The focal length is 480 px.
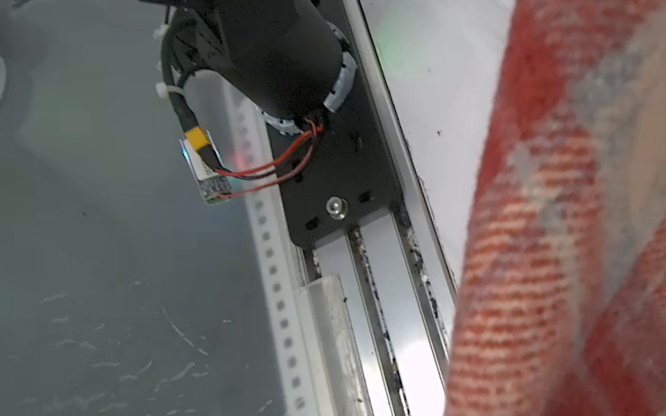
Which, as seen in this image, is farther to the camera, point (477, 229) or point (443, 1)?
point (443, 1)

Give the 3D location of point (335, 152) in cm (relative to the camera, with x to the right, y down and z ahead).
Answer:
(0.5, -3.1, 30.1)

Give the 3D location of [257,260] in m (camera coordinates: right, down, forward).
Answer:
(-0.042, 0.031, 0.315)

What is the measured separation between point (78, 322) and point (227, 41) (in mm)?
235

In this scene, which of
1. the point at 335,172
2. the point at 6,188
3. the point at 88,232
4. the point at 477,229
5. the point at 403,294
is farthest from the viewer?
the point at 6,188

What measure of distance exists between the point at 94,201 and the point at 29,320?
88mm

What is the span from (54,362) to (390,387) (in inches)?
9.59

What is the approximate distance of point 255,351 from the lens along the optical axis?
0.964ft

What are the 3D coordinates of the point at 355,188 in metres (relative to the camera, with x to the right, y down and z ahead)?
(0.015, -0.010, 0.287)

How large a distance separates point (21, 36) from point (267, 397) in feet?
1.390

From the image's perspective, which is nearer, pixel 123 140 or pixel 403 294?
pixel 403 294

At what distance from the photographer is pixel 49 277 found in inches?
15.86

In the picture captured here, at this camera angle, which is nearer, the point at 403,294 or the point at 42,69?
the point at 403,294

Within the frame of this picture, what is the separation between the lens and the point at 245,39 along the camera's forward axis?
0.765 feet

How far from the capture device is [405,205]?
276mm

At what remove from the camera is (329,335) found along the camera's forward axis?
0.892 ft

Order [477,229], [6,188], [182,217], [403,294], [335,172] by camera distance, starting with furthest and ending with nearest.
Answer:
[6,188] → [182,217] → [335,172] → [403,294] → [477,229]

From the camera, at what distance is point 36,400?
0.368m

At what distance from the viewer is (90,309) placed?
14.65 inches

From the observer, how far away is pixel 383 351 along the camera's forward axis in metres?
0.256

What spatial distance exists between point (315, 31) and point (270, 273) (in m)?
0.133

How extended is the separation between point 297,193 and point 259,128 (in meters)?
0.066

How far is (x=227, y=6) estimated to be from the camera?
0.730 feet
